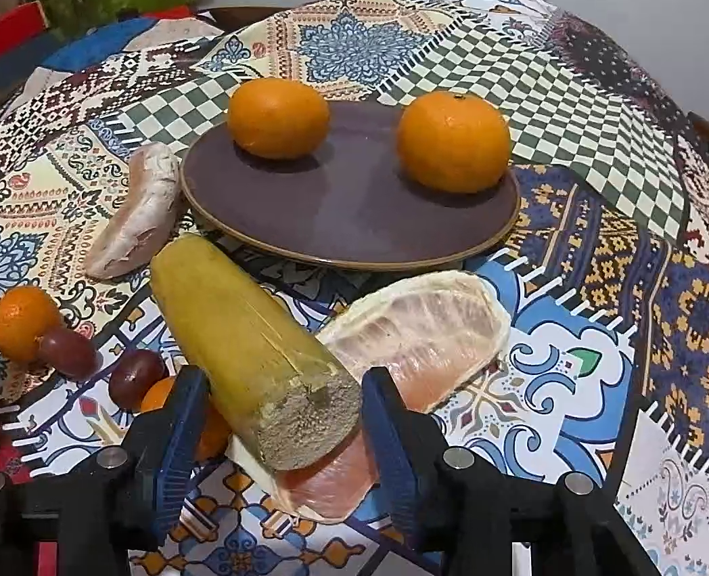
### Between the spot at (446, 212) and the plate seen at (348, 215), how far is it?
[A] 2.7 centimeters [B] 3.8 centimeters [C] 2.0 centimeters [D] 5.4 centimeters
[D] 5.4 centimeters

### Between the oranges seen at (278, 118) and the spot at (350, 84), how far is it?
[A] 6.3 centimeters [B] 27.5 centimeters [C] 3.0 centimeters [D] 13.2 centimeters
[D] 13.2 centimeters

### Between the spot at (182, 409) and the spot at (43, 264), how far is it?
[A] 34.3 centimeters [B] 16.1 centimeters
[B] 16.1 centimeters

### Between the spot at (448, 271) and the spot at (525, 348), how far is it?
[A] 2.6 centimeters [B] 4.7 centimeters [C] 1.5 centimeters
[B] 4.7 centimeters

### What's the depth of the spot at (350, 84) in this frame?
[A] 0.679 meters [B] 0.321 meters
[B] 0.321 meters

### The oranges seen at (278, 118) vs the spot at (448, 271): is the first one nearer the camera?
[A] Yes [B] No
[B] No

